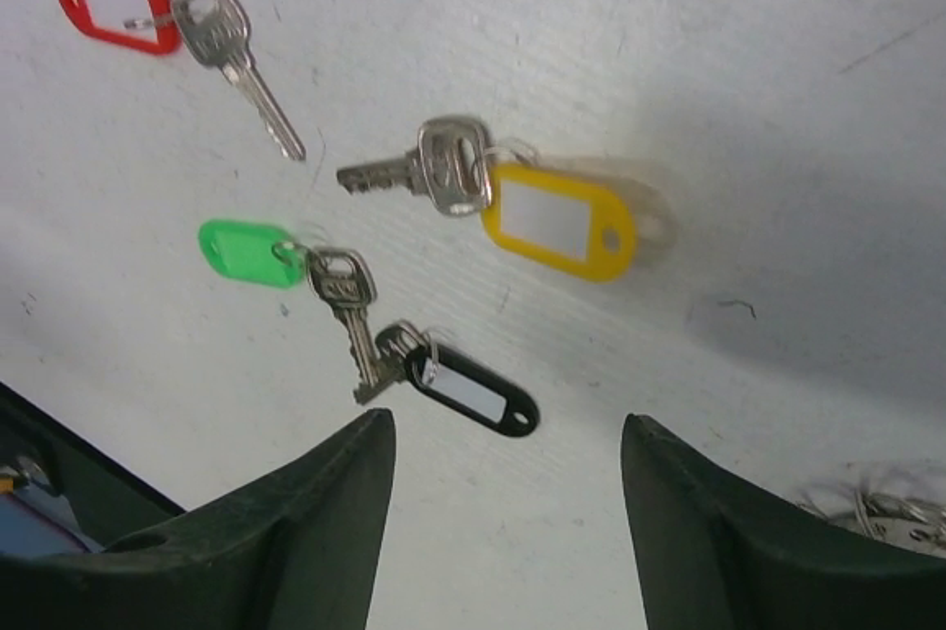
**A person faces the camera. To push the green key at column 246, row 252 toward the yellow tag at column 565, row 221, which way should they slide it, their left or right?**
left

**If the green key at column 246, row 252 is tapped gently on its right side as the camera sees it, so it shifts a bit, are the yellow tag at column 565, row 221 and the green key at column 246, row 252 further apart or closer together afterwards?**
further apart

